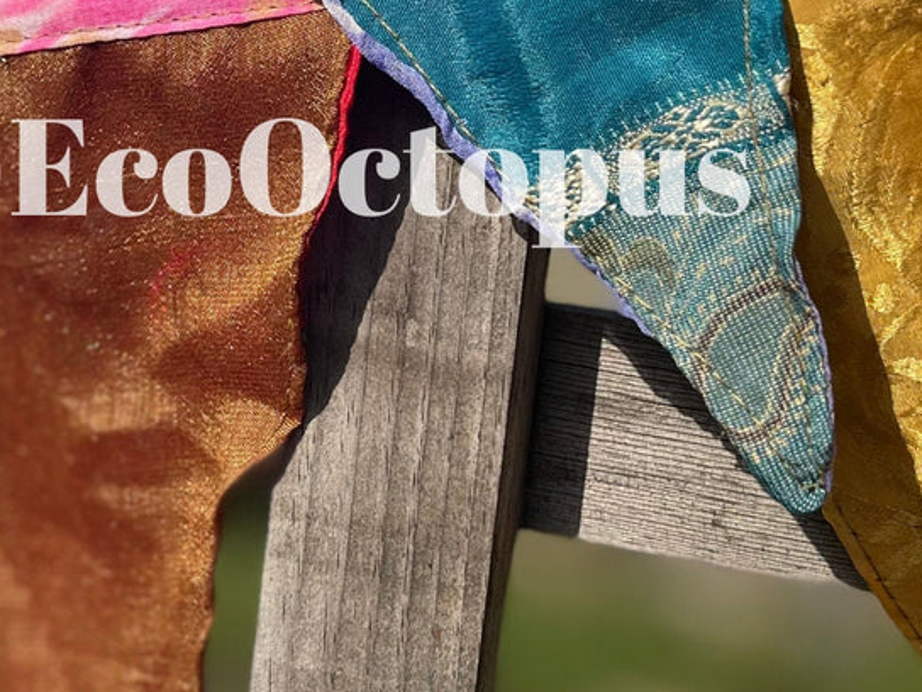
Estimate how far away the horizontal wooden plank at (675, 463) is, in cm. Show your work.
Opposite edges: (521, 522), (864, 580)
Actual span ≈ 7.9 cm
Span in the image = √((864 - 521)² + (580 - 522)²) = 348 px
Focal length ≈ 2300 px
Distance from the camera = focal length · actual span / span in the image = 2300 · 7.9 / 348 = 52.2 cm
